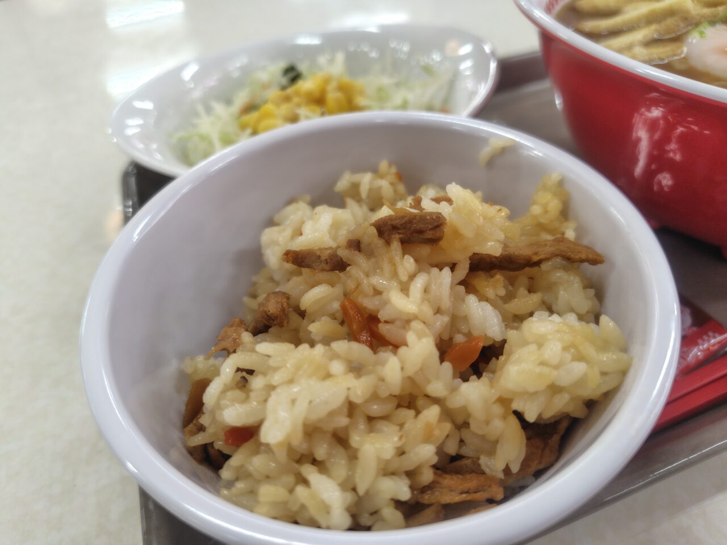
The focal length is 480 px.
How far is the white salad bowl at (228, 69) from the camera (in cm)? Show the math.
Edge pixels: (108, 130), (492, 51)
True size ≈ 17.9 cm
Apparent size = √((492 - 108)² + (130 - 51)²) = 392 px
Depth = focal length · true size / apparent size = 480 · 17.9 / 392 = 21.9 cm
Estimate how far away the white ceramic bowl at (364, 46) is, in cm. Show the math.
Edge pixels: (108, 131), (493, 53)
True size ≈ 17.9 cm
Apparent size = √((493 - 108)² + (131 - 53)²) = 393 px
Depth = focal length · true size / apparent size = 480 · 17.9 / 393 = 21.9 cm
